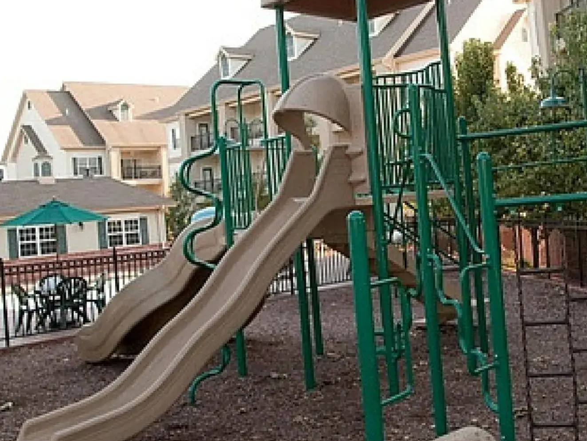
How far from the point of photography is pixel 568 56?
919 centimetres

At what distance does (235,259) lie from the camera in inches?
169

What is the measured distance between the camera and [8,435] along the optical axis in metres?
4.35

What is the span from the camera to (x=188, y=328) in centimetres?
407

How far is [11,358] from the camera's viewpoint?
6707 mm

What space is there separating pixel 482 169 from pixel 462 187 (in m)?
2.40

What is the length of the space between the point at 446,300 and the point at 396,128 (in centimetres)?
118

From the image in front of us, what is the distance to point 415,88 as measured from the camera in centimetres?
362

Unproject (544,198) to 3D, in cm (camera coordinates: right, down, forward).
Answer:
(86, -8, 290)

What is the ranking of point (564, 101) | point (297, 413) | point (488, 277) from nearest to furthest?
point (488, 277) → point (297, 413) → point (564, 101)

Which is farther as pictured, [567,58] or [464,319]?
[567,58]

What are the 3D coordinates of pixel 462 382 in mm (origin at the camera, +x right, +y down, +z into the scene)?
(906, 866, 4584)

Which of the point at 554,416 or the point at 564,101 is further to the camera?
the point at 564,101

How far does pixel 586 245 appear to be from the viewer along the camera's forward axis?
25.6 ft

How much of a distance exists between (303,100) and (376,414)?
1893 millimetres

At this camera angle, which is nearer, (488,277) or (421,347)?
(488,277)

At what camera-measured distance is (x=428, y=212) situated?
3.73m

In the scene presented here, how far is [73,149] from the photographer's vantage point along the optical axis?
21.9 m

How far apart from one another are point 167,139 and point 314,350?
16.3m

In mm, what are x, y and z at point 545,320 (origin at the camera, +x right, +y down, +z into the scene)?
(1898, 745, 6436)

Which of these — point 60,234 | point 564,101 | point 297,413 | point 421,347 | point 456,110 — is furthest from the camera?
point 60,234

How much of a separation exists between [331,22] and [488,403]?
15381 millimetres

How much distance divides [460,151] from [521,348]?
5.10 feet
